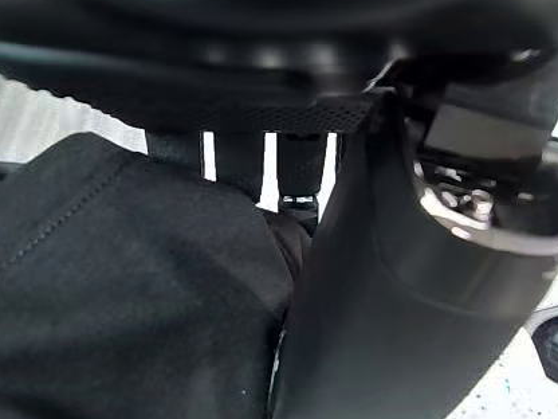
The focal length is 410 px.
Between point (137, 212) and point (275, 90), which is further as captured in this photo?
point (137, 212)

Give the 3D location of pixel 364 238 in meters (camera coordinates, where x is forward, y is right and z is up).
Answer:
(0.064, 0.013, -0.004)

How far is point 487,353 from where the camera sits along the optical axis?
68 mm

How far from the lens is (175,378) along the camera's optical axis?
3.57 inches

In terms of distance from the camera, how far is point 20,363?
0.082 m

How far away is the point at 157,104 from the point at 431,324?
2.28 inches

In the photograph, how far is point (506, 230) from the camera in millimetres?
57

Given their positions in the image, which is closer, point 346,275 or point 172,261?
point 346,275

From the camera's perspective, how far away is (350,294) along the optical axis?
2.66 inches

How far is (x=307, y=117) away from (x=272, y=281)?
0.138 feet

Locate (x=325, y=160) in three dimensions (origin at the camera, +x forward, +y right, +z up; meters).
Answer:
(0.122, 0.014, 0.015)

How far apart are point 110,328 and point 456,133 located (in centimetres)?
7.9

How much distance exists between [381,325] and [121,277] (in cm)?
5.9

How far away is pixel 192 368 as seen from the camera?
0.092 meters

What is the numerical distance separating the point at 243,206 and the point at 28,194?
0.170 feet

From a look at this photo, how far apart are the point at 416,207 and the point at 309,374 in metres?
0.044

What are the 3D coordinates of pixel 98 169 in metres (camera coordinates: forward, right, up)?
(0.100, -0.045, 0.010)

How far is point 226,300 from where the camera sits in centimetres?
9.6

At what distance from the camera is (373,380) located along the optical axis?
0.075 m

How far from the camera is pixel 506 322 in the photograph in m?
0.063
